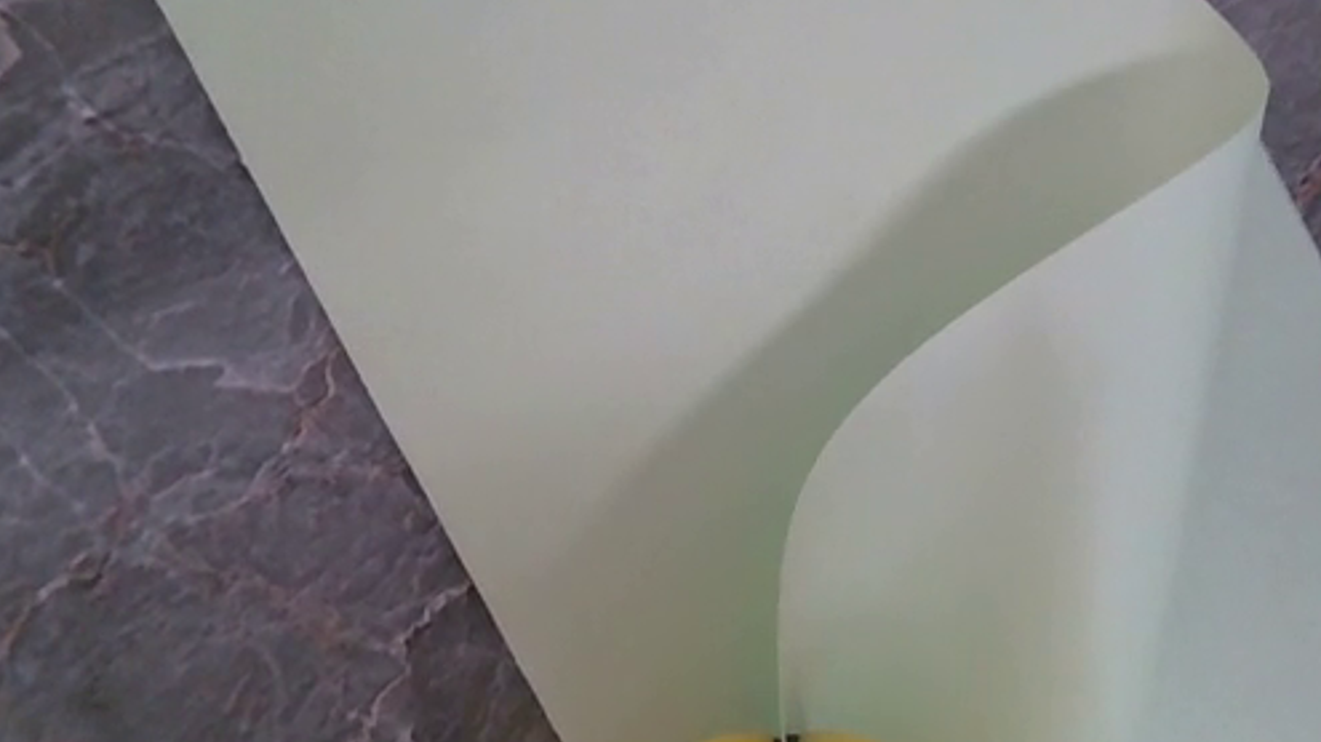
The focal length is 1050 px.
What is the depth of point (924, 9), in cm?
10.9
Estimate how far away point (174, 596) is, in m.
0.090
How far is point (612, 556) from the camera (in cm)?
9.7
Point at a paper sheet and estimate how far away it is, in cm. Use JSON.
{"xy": [668, 97], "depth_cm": 10.2}
